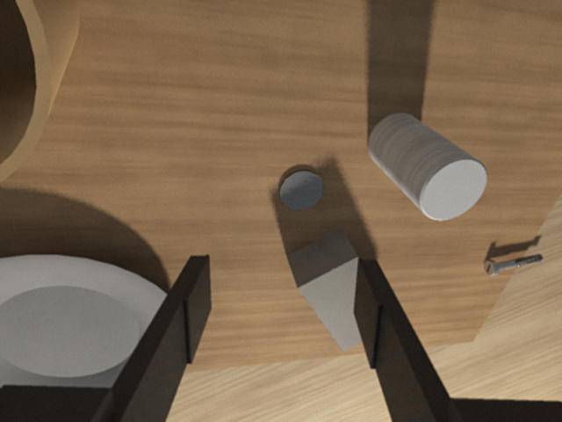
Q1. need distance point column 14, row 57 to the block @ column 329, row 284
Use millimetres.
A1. 181 millimetres

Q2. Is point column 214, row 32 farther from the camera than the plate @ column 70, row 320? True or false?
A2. false

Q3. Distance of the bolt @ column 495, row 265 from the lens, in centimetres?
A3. 27.1 centimetres

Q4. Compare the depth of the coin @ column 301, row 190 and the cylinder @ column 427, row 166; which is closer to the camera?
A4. the cylinder

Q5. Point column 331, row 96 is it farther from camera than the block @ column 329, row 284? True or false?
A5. false

